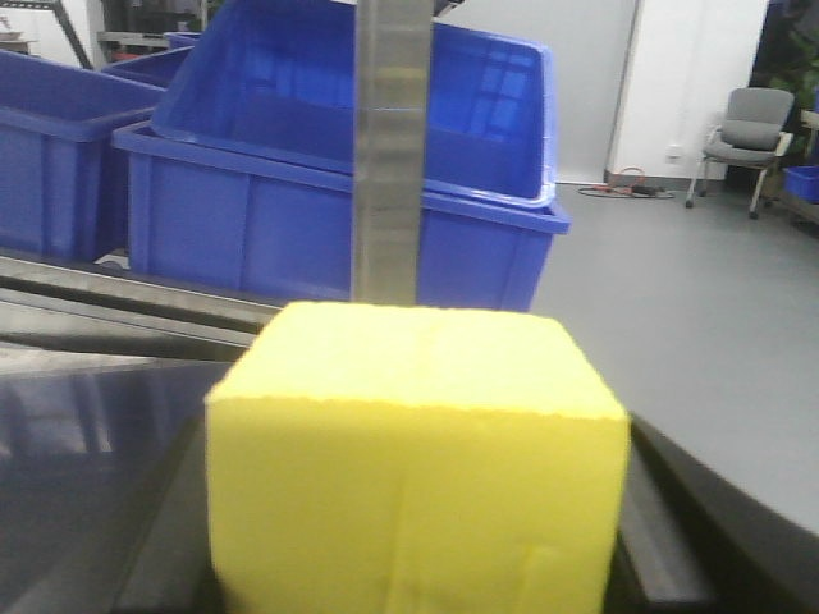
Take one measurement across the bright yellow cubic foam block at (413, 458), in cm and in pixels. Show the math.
Actual size ≈ 5.0 cm
Edges: (207, 458), (626, 458)
Size in the image = 626 - 207 = 419 px
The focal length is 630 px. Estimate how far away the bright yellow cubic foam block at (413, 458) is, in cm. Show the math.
Distance from the camera = focal length × actual size / size in the image = 630 × 5.0 / 419 = 7.5 cm
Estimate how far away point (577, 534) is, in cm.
7.9
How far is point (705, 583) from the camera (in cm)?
7.6
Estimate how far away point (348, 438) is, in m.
0.073
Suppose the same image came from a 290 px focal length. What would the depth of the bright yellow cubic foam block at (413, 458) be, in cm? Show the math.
Distance from the camera = focal length × actual size / size in the image = 290 × 5.0 / 419 = 3.5 cm
